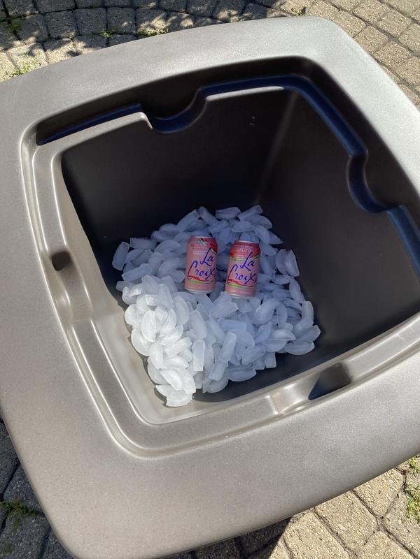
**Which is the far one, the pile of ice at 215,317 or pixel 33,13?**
Pixel 33,13

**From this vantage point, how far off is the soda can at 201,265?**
1.5 m

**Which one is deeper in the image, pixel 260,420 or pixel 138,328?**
Pixel 138,328

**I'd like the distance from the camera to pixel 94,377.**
1.1 m

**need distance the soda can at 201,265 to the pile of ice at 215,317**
0.1 m

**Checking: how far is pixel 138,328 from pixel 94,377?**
0.3 m

